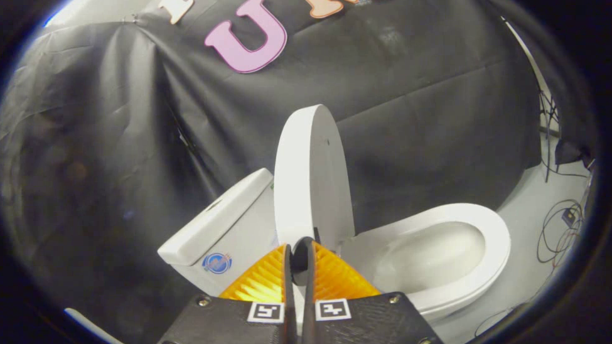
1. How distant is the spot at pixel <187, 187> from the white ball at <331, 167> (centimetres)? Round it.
White ball not visible.
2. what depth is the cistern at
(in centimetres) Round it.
15 cm.
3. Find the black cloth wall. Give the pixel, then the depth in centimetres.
<143, 122>, 31 cm
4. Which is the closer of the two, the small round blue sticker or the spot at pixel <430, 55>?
The small round blue sticker.
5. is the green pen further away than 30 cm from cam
No green pen in view.
